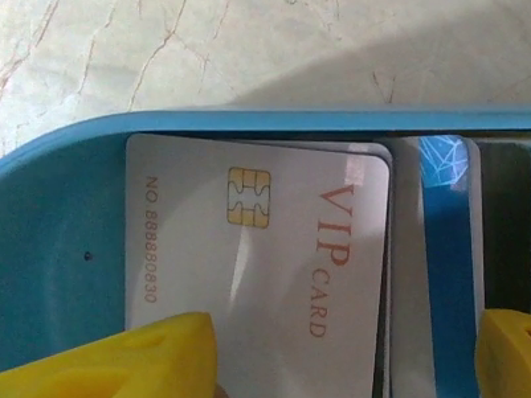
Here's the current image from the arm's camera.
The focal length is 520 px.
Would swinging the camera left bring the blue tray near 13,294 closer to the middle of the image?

Yes

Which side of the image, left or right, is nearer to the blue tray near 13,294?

Left

